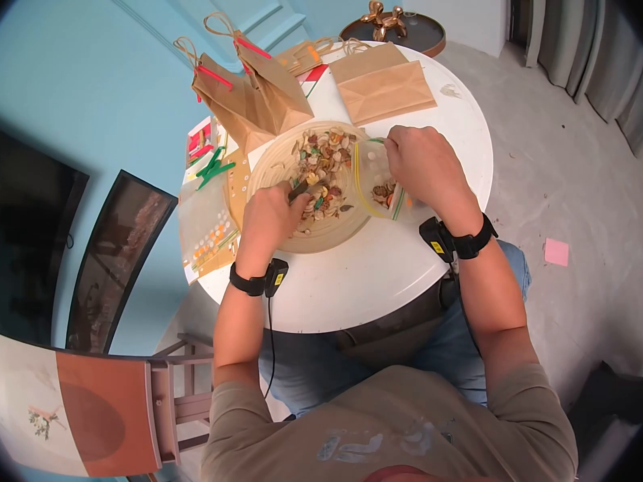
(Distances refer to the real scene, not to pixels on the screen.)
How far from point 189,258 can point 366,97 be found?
0.609m

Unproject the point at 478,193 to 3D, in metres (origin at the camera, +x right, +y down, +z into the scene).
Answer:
(0.293, -0.086, 0.386)

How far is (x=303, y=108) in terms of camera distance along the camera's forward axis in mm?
564

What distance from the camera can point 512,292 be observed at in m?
0.256

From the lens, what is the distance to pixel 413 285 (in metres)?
0.396

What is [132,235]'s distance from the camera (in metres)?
0.964

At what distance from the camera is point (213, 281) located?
0.557 metres

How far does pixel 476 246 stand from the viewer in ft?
0.845

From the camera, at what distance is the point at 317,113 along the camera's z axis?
22.64 inches

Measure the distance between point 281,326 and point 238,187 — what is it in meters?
0.374

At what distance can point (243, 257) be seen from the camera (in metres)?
0.376

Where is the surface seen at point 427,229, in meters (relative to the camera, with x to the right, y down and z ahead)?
(0.143, -0.015, 0.311)

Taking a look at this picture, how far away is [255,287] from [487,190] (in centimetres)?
45.2

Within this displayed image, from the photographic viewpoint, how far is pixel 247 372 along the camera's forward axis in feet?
1.242

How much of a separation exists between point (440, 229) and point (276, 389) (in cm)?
50.2

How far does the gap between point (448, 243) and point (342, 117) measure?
39.9 centimetres

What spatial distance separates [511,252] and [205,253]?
682mm

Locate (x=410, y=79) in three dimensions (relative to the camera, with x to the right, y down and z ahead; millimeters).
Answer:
(207, -366, 447)
